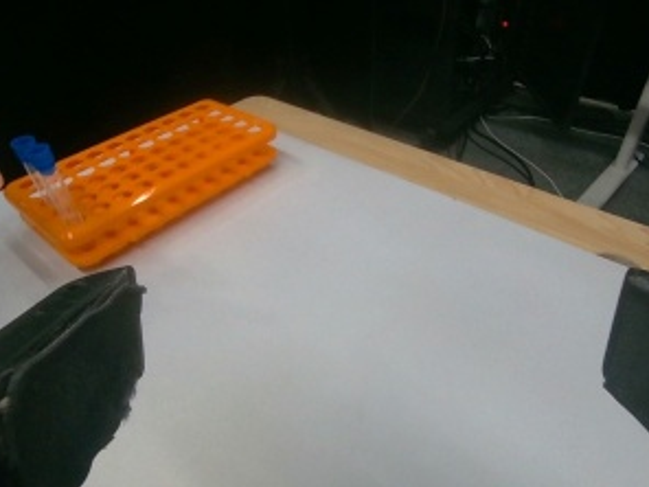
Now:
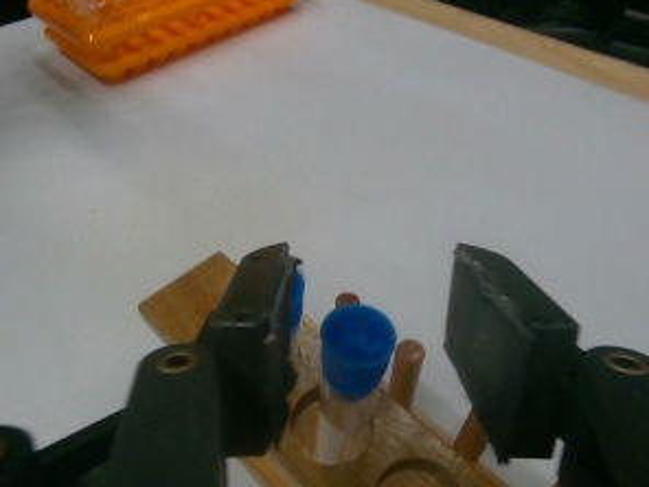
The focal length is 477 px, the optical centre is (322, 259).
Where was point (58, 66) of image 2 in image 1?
[34, 250]
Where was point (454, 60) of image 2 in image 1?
[435, 223]
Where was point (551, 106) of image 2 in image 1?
[537, 276]
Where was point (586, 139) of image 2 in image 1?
[577, 317]
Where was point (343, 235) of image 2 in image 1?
[341, 466]
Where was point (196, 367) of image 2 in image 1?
on the gripper
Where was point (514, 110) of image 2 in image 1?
[500, 284]
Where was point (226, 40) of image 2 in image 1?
[205, 209]
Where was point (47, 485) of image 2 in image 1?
on the gripper
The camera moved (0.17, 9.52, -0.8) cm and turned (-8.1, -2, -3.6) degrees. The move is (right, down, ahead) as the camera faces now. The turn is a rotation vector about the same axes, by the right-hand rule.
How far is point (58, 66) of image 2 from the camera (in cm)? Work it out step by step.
Match in image 1: (34, 250)
Lens distortion: small
Corrected for the turn = (34, 250) rotated by (8.1, 2, 3.6) degrees = (55, 165)
Parallax in y = 165 − 66 = 99 px
Pixels from centre = 165 − 259 = -94 px
Depth = (focal length × move down − pixels from centre × move ahead) / parallax = (477 × 9.52 − (-94) × (-0.8)) / 99 = (4541.04 − 75.2) / 99 = 4465.84 / 99 = 45.1 cm
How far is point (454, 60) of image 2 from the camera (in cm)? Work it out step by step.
Match in image 1: (435, 223)
Lens distortion: small
Corrected for the turn = (435, 223) rotated by (8.1, 2, 3.6) degrees = (459, 161)
Parallax in y = 161 − 60 = 101 px
Pixels from centre = 161 − 259 = -98 px
Depth = (focal length × move down − pixels from centre × move ahead) / parallax = (477 × 9.52 − (-98) × (-0.8)) / 101 = (4541.04 − 78.4) / 101 = 4462.64 / 101 = 44.2 cm
